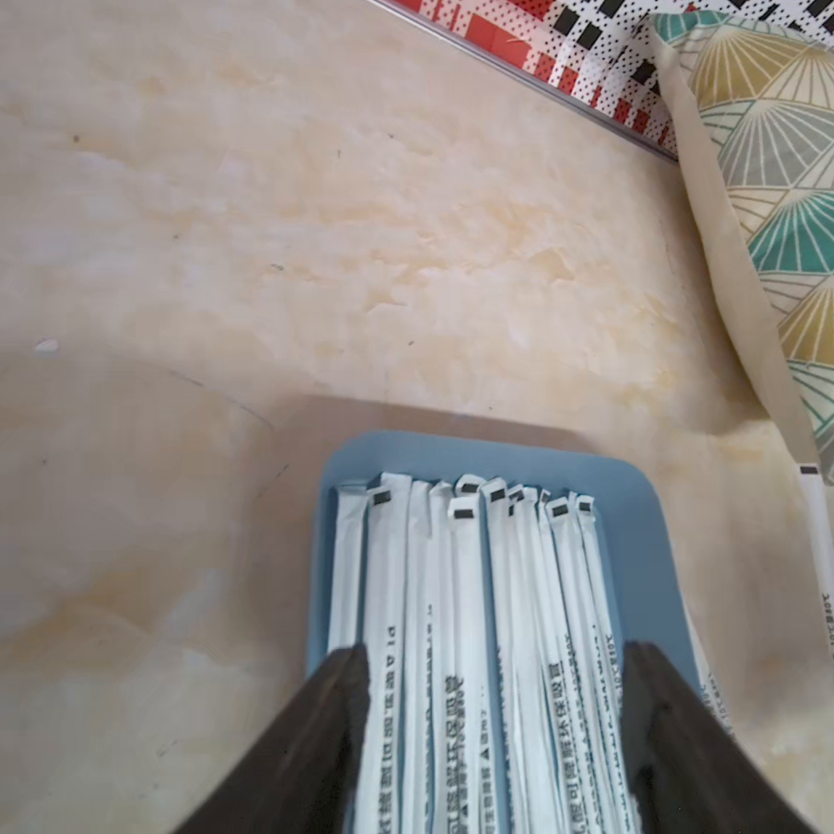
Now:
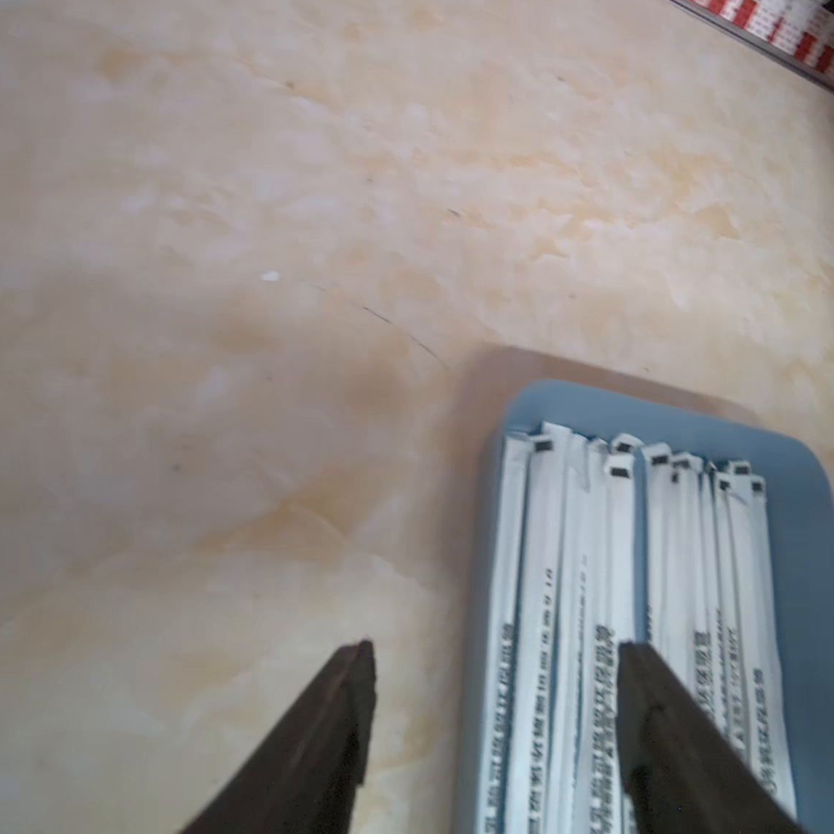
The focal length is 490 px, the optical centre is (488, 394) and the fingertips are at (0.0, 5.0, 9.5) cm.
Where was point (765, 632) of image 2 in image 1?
[611, 653]
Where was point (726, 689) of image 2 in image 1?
[583, 715]
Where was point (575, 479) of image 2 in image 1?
[418, 527]
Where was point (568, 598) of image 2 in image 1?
[414, 653]
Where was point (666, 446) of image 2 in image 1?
[502, 480]
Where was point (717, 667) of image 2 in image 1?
[573, 694]
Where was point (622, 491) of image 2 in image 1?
[467, 533]
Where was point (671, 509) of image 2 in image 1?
[511, 543]
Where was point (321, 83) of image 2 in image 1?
[115, 138]
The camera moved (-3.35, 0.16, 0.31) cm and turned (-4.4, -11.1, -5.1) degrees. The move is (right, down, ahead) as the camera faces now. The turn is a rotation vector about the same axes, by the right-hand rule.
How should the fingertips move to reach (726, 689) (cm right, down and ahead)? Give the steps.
Match in image 1: (583, 715)
Lens distortion: small
With the camera's turn undone = (583, 715) rotated by (4.4, 11.1, 5.1) degrees = (651, 690)
Disparity in x = 651 − 726 = -75 px
Pixels from centre = 651 − 488 = 163 px
Depth = (focal length × move right − pixels from centre × move ahead) / disparity = (490 × (-3.35) − 163 × 0.31) / (-75) = (-1641.5 − 50.53) / (-75) = -1692.03 / (-75) = 22.6 cm
Right of the camera ≈ 10.9 cm
Down from the camera ≈ 12.9 cm
Offset = (right, down, depth) − fingertips = (10.9, 12.9, 22.6) − (0.0, 5.0, 9.5) = (10.9, 7.9, 13.1) cm
Would closing now pinch that exact spot? no
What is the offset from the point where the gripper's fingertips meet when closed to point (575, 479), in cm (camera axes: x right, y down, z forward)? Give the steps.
Match in image 1: (418, 527)
Lens distortion: small
With the camera's turn undone = (418, 527) rotated by (4.4, 11.1, 5.1) degrees = (504, 484)
Disparity in x = 504 − 575 = -71 px
Pixels from centre = 504 − 488 = 16 px
Depth = (focal length × move right − pixels from centre × move ahead) / disparity = (490 × (-3.35) − 16 × 0.31) / (-71) = (-1641.5 − 4.96) / (-71) = -1646.46 / (-71) = 23.2 cm
Right of the camera ≈ 4.1 cm
Down from the camera ≈ 3.8 cm
Offset = (right, down, depth) − fingertips = (4.1, 3.8, 23.2) − (0.0, 5.0, 9.5) = (4.1, -1.2, 13.7) cm
Would closing now pinch that exact spot? no
